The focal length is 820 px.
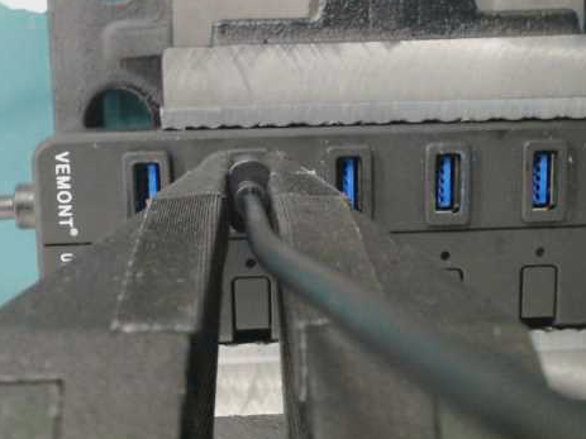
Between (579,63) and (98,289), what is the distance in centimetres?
11.8

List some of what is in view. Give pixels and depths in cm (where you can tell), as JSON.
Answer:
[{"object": "fixed hub", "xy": [485, 248], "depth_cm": 17.8}, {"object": "USB", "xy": [247, 171]}]

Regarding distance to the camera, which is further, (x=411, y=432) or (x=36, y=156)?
(x=36, y=156)

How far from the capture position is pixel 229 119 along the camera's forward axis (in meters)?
0.168

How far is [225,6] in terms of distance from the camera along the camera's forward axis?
188mm

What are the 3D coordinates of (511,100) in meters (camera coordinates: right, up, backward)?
(0.046, 0.025, -0.174)

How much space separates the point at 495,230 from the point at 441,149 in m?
0.022

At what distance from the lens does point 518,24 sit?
17.5 centimetres

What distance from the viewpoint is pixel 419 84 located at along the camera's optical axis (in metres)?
0.171

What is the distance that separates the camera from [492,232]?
0.177 metres

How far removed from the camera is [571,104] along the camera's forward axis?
175 millimetres

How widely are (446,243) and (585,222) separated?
0.100 ft

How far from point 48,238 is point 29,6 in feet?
0.250

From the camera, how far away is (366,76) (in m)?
0.170

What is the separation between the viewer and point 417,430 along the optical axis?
0.268 feet

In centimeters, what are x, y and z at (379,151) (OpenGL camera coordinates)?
(1.8, 1.4, -17.1)

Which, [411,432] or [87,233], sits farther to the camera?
[87,233]
